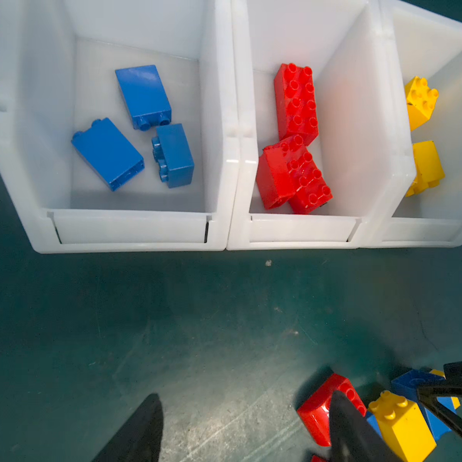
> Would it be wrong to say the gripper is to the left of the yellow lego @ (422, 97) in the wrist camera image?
No.
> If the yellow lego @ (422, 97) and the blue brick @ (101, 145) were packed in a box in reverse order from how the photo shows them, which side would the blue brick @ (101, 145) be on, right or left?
Right.
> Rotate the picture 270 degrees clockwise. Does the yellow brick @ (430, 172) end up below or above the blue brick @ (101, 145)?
Above.
